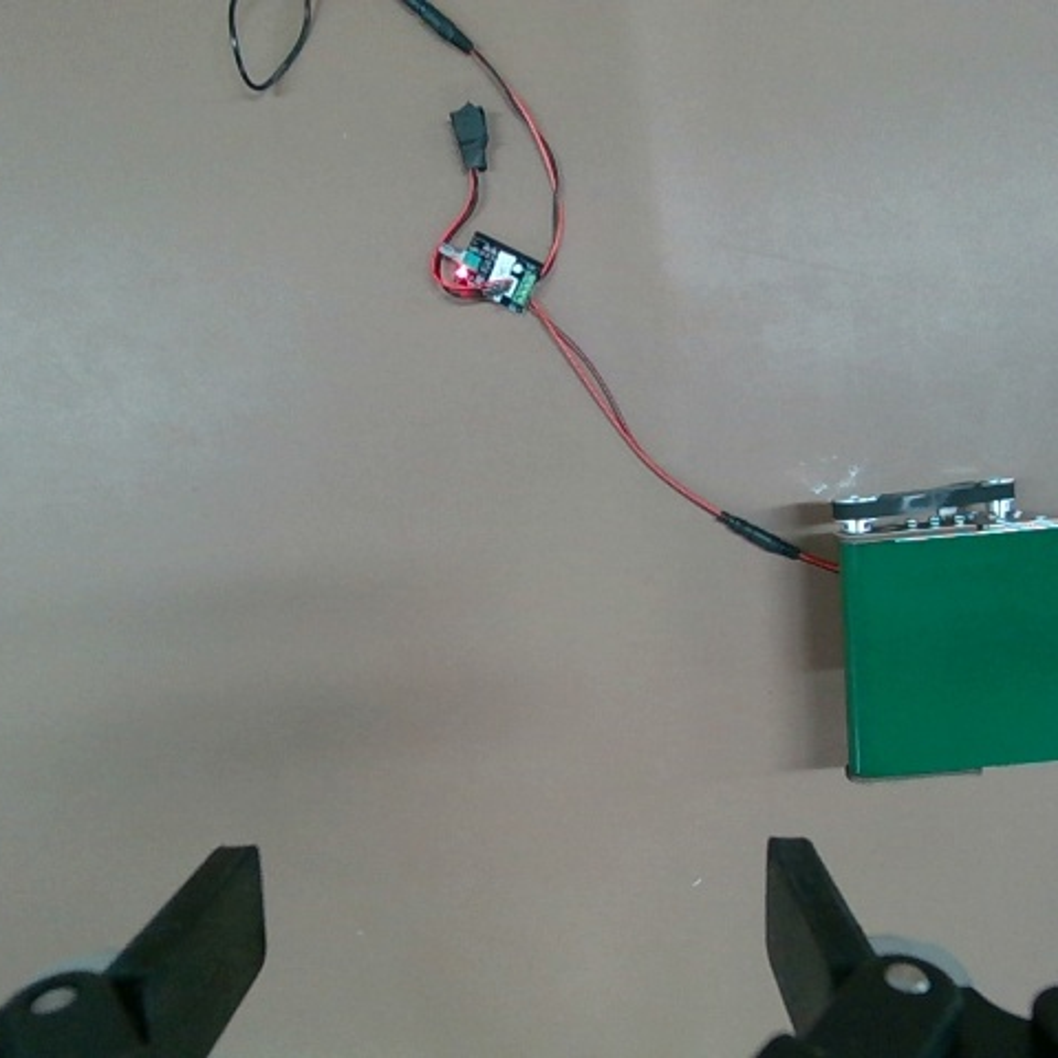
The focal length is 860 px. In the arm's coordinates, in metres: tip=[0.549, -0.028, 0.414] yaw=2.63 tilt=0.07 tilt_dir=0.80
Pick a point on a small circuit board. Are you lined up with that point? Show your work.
Small circuit board: pixel (510, 274)
Going straight down, the gripper lands at: (569, 533)
Offset right in the picture: about -0.034 m
Offset up in the picture: about 0.170 m
Picture right, in the arm's axes = (cos(yaw), sin(yaw)) = (cos(2.63), sin(2.63)) = (-0.872, 0.490)
Picture up, in the arm's axes = (-sin(yaw), cos(yaw)) = (-0.490, -0.872)
Move = offset right * picture right + offset up * picture up = -0.034 * (-0.872, 0.490) + 0.170 * (-0.490, -0.872) = (-0.054, -0.165) m
Target = tip + move = (0.549, -0.028) + (-0.054, -0.165) = (0.495, -0.193) m
Distance to move = sqrt((-0.054)^2 + (-0.165)^2) = 0.174 m
Lined up (within 0.02 m)? 0.174 >= 0.02, so no
